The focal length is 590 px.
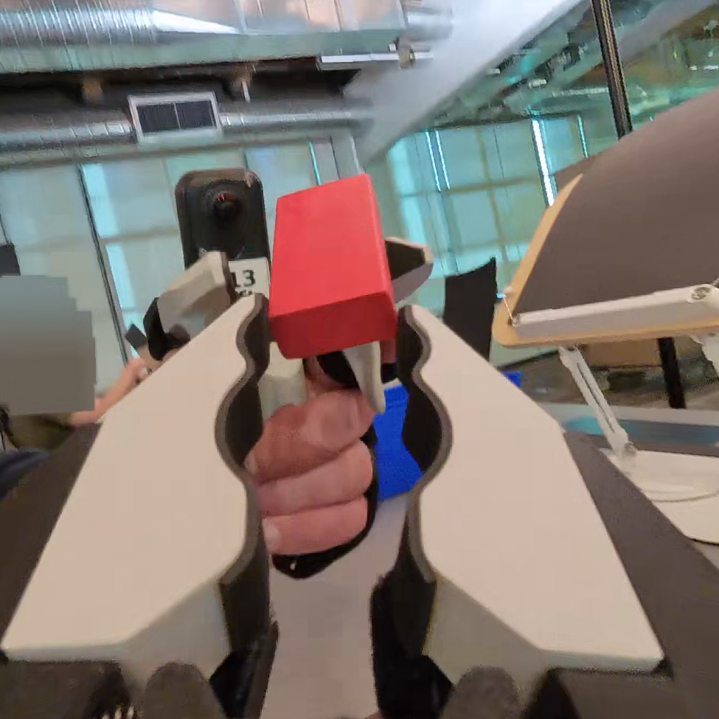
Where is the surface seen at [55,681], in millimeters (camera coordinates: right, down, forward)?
(-31, 33, 58)

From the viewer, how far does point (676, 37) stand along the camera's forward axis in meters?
4.791

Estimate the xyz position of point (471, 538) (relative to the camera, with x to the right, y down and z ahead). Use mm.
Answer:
(14, 23, 76)

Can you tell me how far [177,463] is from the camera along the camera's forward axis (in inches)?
3.33

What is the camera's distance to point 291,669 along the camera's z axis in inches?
14.94

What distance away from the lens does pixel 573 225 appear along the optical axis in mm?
640

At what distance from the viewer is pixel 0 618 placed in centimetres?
6.3

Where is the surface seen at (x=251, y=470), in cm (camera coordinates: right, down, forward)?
(-4.5, 4.6, 24.2)

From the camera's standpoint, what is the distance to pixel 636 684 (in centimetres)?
6.2

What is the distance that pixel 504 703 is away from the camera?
0.058m

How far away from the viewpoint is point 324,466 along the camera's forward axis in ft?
0.810

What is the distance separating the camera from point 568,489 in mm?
84
